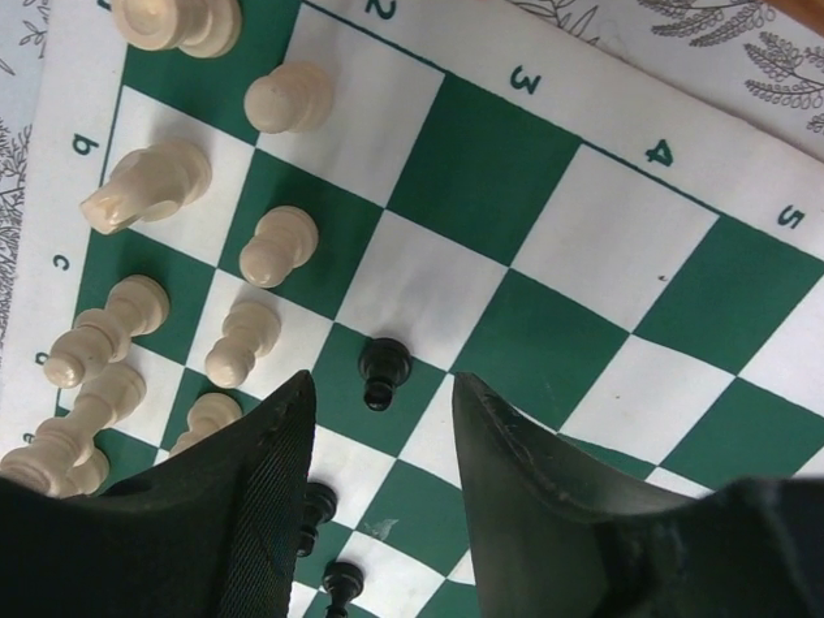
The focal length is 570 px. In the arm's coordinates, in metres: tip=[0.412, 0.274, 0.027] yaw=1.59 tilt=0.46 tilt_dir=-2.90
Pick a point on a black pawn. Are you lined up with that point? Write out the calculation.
Black pawn: pixel (384, 357)
Spot straight below the gripper: (387, 371)
Offset right in the image ~ -0.002 m
Offset up in the image ~ 0.000 m
Image right, in the arm's axes = (cos(yaw), sin(yaw)) = (cos(1.59), sin(1.59)) = (-0.019, 1.000)
Image up, in the arm's axes = (-sin(yaw), cos(yaw)) = (-1.000, -0.019)
Move = offset right * image right + offset up * image up = -0.002 * (-0.019, 1.000) + 0.000 * (-1.000, -0.019) = (0.000, -0.002) m
Goal = tip + move = (0.412, 0.274) + (0.000, -0.002) = (0.412, 0.272) m
Length of the move = sqrt(0.000**2 + (-0.002)**2) = 0.002 m
Lined up (within 0.02 m)? 0.002 < 0.02, so yes
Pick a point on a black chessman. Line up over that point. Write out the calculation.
Black chessman: pixel (319, 504)
Spot straight below the gripper: (387, 371)
Offset right in the image ~ -0.024 m
Offset up in the image ~ -0.058 m
Image right, in the arm's axes = (cos(yaw), sin(yaw)) = (cos(1.59), sin(1.59)) = (-0.019, 1.000)
Image up, in the arm's axes = (-sin(yaw), cos(yaw)) = (-1.000, -0.019)
Move = offset right * image right + offset up * image up = -0.024 * (-0.019, 1.000) + (-0.058) * (-1.000, -0.019) = (0.058, -0.023) m
Goal = tip + move = (0.412, 0.274) + (0.058, -0.023) = (0.470, 0.251) m
Length of the move = sqrt(0.058**2 + (-0.023)**2) = 0.062 m
Already lined up (within 0.02 m)? 0.062 >= 0.02, so no
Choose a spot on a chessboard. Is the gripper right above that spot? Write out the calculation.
Chessboard: pixel (603, 253)
Spot straight below the gripper: (387, 371)
Offset right in the image ~ 0.056 m
Offset up in the image ~ 0.031 m
Image right, in the arm's axes = (cos(yaw), sin(yaw)) = (cos(1.59), sin(1.59)) = (-0.019, 1.000)
Image up, in the arm's axes = (-sin(yaw), cos(yaw)) = (-1.000, -0.019)
Move = offset right * image right + offset up * image up = 0.056 * (-0.019, 1.000) + 0.031 * (-1.000, -0.019) = (-0.032, 0.055) m
Goal = tip + move = (0.412, 0.274) + (-0.032, 0.055) = (0.380, 0.329) m
Length of the move = sqrt((-0.032)**2 + 0.055**2) = 0.064 m
Lined up (within 0.02 m)? 0.064 >= 0.02, so no
